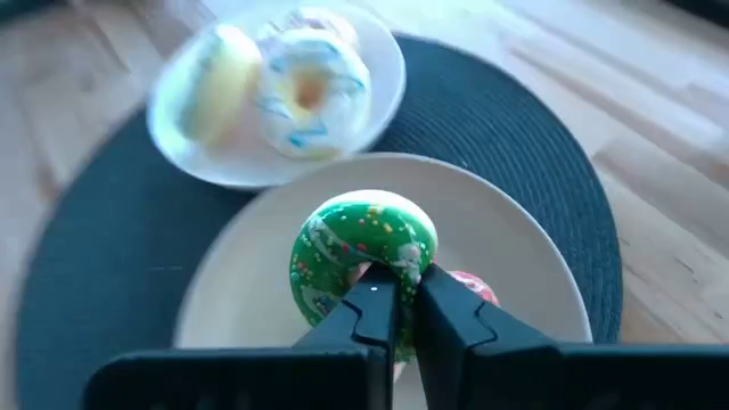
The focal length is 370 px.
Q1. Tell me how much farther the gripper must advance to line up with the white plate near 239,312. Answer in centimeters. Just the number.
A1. 7.7

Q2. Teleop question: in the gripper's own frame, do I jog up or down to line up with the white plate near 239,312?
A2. down

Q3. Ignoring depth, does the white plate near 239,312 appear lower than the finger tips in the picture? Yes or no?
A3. Yes

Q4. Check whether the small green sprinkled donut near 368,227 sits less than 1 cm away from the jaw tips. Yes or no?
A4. No

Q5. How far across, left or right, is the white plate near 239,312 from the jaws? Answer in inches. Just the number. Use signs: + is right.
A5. -3.3

